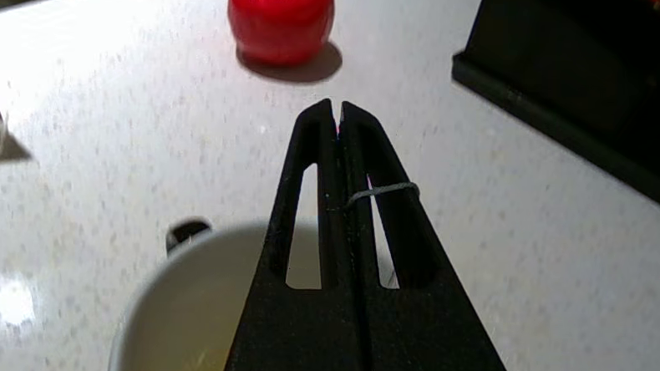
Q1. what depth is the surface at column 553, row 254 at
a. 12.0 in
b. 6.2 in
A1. a

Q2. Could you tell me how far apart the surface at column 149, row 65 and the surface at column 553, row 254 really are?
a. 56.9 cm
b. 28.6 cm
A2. b

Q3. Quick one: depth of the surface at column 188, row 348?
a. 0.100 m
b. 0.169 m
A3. b

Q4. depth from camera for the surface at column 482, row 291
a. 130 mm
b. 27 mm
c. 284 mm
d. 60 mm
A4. c

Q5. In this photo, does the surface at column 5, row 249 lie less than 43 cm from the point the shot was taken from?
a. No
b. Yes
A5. b

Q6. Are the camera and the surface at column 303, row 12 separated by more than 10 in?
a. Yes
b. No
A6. a

